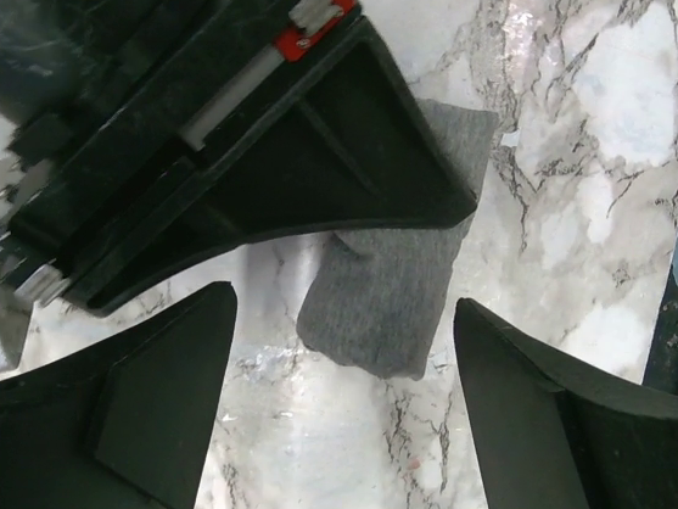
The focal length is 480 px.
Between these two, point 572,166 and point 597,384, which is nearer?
point 597,384

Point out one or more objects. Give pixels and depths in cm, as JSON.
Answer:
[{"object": "grey knit underwear", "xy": [382, 292], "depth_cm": 19.4}]

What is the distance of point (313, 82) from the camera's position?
0.358 ft

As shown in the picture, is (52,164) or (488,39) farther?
(488,39)

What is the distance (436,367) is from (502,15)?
140mm

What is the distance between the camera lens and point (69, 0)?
88mm

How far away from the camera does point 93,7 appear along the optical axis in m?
0.09

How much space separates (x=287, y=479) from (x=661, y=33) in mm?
236

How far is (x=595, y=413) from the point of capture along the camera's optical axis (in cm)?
6.5

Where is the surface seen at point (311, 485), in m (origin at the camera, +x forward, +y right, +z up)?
(0.214, -0.012, -0.104)

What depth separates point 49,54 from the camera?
0.09m

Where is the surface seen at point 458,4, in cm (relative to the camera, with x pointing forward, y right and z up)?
(17.3, 4.4, 9.3)

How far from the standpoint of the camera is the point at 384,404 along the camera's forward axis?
20.5 centimetres

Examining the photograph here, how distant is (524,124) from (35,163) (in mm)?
159

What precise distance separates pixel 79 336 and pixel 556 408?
0.20 m

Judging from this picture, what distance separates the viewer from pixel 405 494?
0.21 meters

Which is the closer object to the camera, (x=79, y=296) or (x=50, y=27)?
(x=50, y=27)

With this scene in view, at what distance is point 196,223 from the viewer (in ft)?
0.41
